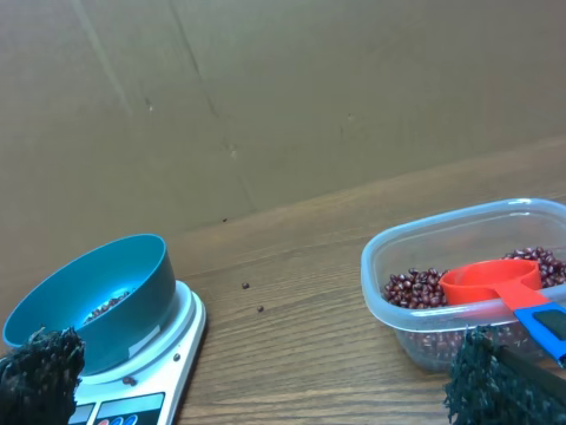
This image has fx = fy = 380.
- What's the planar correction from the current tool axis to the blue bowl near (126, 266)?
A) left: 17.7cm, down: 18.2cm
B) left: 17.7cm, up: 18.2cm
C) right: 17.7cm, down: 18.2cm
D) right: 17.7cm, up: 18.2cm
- A) left: 17.7cm, down: 18.2cm
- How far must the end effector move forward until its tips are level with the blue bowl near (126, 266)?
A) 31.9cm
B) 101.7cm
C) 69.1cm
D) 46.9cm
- A) 31.9cm
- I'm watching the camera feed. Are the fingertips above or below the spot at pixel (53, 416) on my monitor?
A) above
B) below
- A) above
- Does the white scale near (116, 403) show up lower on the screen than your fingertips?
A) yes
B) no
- A) yes
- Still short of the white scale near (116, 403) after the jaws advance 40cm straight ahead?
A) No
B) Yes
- A) No
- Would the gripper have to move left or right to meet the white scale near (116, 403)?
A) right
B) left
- B) left
